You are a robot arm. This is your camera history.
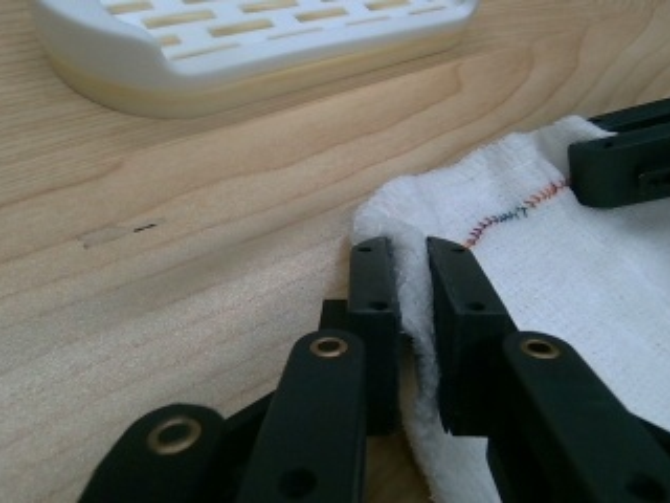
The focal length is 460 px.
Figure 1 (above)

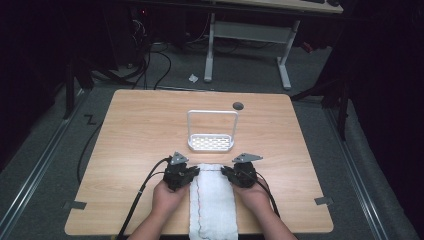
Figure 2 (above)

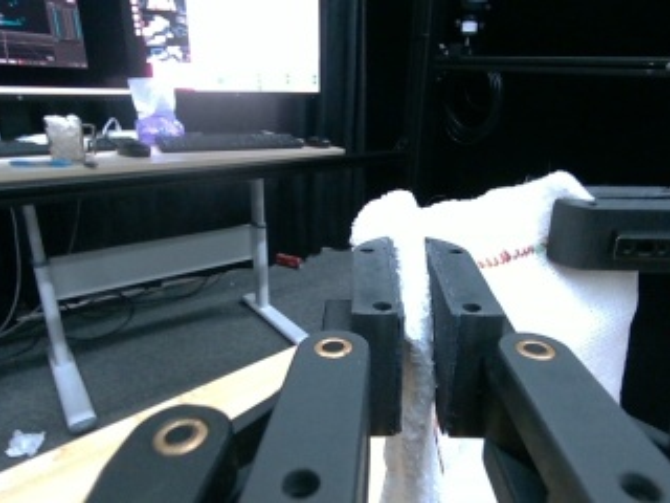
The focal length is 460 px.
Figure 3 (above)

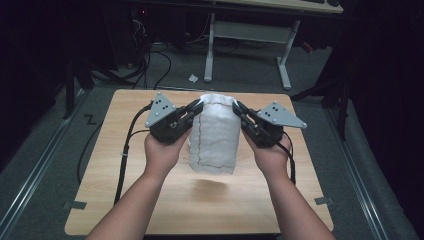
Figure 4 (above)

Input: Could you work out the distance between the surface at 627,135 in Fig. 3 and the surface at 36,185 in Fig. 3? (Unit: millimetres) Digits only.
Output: 1339
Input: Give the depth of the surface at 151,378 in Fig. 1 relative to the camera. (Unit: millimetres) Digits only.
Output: 97
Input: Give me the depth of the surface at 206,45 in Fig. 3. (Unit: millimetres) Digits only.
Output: 1499
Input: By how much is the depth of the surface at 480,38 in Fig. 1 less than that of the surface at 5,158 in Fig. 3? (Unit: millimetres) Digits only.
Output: 955
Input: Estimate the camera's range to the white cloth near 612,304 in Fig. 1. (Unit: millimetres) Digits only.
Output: 118
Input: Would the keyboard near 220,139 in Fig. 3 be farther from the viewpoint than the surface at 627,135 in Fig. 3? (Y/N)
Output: Y
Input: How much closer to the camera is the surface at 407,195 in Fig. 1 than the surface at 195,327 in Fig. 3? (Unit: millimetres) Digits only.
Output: 1739
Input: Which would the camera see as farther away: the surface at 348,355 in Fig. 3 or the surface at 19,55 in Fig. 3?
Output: surface at 19,55 in Fig. 3
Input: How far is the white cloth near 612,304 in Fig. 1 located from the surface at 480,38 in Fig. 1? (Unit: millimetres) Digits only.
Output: 139
